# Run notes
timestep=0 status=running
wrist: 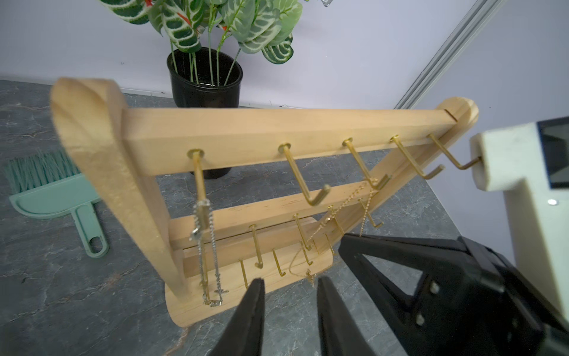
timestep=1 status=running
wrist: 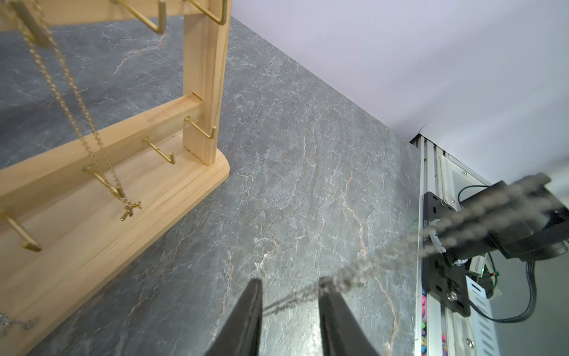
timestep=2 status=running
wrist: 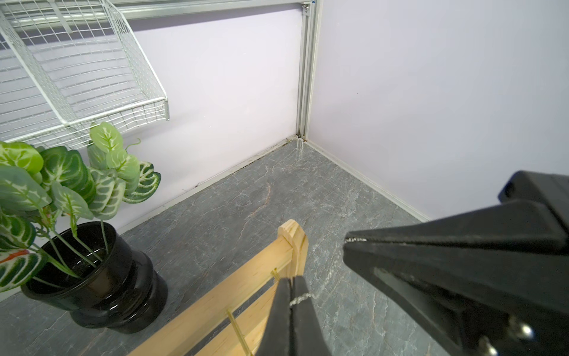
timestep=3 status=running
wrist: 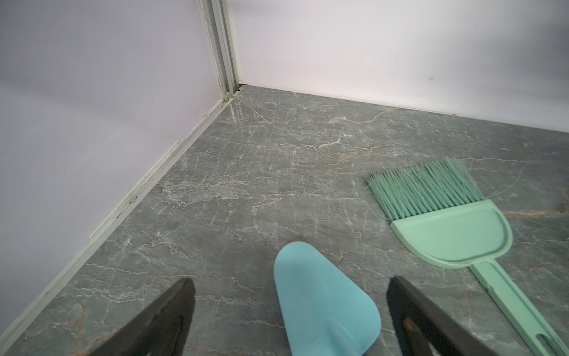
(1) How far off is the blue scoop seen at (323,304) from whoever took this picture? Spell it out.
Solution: sixteen centimetres
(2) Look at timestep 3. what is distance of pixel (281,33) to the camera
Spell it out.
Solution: thirty-eight centimetres
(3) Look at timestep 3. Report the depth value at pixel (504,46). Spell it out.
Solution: thirty-one centimetres
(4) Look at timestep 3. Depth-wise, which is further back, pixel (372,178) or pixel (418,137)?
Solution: pixel (418,137)
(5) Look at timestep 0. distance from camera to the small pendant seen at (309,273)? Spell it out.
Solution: thirty-one centimetres
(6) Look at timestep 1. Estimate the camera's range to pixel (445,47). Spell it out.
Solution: forty-three centimetres
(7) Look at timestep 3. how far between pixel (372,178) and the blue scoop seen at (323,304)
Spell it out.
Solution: fifteen centimetres
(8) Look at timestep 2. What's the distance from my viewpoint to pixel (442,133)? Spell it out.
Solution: forty-five centimetres
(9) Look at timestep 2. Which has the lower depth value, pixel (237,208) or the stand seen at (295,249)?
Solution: the stand seen at (295,249)
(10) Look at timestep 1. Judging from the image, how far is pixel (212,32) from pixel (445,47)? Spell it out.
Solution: fifty-two centimetres
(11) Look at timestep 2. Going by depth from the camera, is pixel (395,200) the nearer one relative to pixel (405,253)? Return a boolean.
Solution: false
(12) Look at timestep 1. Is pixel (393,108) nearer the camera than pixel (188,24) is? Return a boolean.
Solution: false
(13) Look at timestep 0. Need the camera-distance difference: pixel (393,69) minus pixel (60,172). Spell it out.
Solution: twenty-eight centimetres
